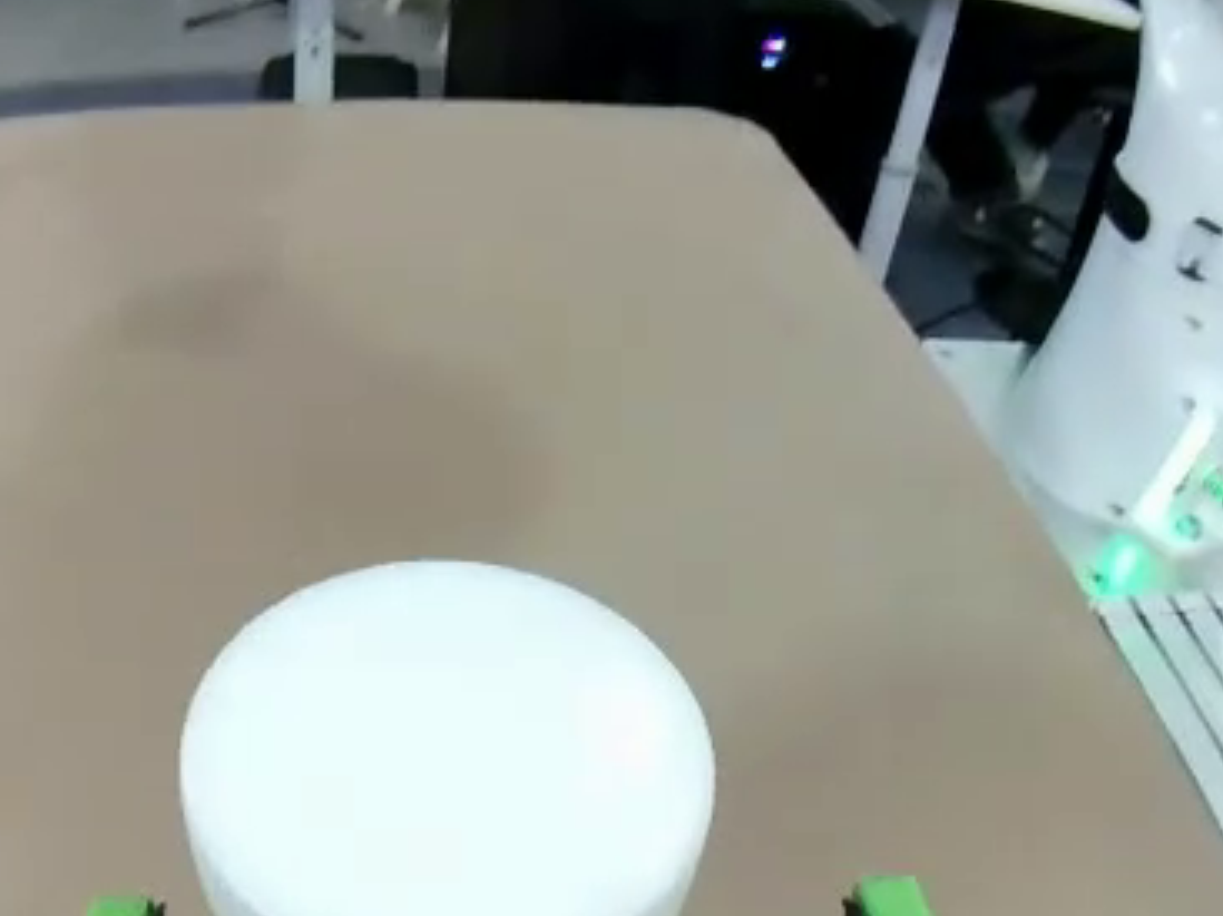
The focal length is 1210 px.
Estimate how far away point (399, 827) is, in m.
0.103
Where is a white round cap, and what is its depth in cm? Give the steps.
Location: (452, 770)
Endpoints: (185, 804), (710, 804)
Size in the image = 710 - 185 = 525 px
Real size ≈ 4.8 cm
Distance from the camera = focal length * real size / size in the image = 1210 * 4.8 / 525 = 11.1 cm
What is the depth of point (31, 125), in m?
0.621
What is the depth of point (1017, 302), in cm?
230.1
